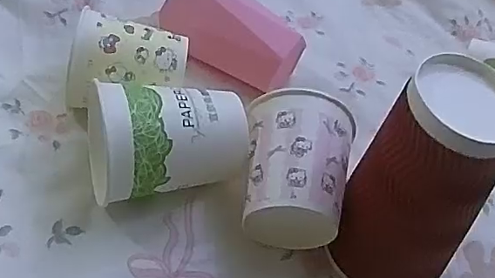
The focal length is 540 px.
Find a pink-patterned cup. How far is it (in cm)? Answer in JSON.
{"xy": [292, 171], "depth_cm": 27.3}
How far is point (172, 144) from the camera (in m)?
0.279
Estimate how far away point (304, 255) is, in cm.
30.1
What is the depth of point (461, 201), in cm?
22.4
